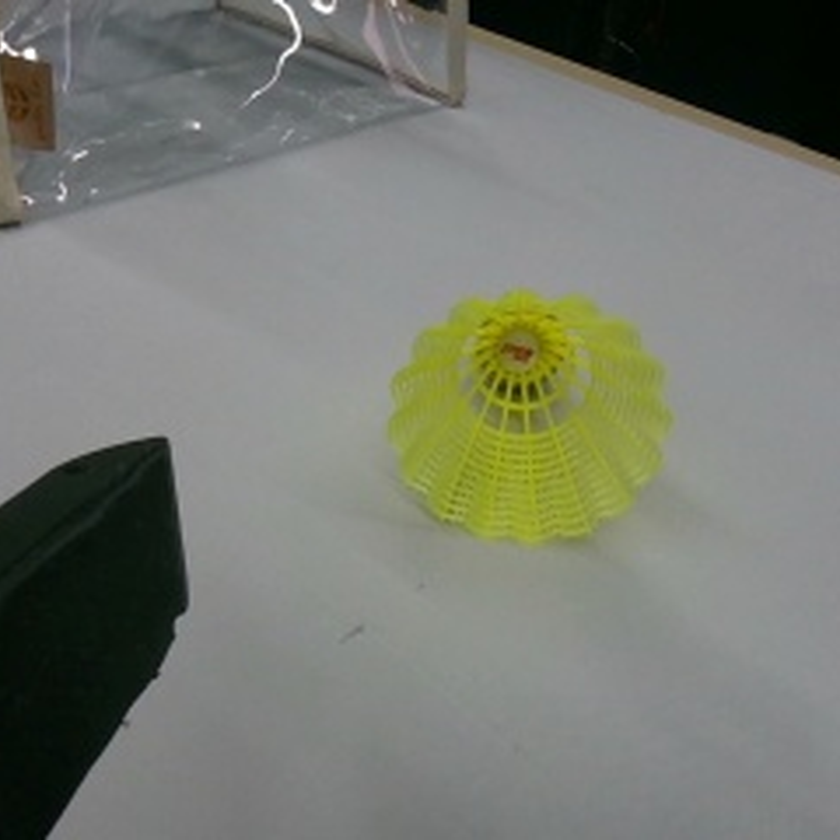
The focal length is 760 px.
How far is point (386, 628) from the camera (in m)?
0.168
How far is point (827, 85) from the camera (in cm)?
160.9
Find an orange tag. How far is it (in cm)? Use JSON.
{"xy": [26, 75], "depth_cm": 26.8}
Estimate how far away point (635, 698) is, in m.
0.163
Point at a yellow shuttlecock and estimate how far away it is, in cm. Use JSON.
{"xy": [530, 425], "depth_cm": 21.8}
